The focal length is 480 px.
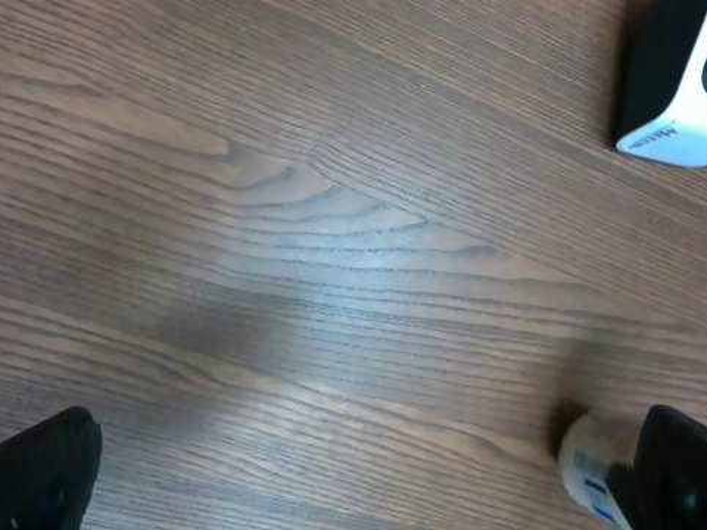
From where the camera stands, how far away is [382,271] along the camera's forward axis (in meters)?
0.305

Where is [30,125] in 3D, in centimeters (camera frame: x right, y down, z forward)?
(-17.3, -7.5, 25.4)

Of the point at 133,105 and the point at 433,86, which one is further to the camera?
the point at 433,86

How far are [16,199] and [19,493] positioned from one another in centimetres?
23.9

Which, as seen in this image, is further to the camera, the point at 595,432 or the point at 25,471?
the point at 595,432

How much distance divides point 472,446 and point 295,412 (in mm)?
123

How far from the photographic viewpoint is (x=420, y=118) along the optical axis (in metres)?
0.313

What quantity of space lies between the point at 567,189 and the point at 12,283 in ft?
1.155

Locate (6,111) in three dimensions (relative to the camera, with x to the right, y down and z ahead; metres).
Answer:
(-0.184, -0.082, 0.252)

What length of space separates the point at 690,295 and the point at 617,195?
4.03 inches

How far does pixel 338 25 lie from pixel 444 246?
155 millimetres

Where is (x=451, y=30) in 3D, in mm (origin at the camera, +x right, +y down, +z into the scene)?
(66, -157, 319)

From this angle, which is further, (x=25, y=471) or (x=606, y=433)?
(x=606, y=433)

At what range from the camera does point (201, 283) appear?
276 millimetres

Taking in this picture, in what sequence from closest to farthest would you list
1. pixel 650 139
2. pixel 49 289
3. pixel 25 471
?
1. pixel 25 471
2. pixel 49 289
3. pixel 650 139

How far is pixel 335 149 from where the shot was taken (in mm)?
298

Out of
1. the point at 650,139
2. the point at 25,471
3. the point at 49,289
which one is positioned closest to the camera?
the point at 25,471

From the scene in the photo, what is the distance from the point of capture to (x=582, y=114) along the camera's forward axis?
34.5 centimetres

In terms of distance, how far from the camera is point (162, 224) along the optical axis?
0.890 ft

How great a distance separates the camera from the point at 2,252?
0.251m

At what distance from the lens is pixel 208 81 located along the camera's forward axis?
278 millimetres

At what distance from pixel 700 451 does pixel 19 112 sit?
0.314m

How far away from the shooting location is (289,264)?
29.0cm
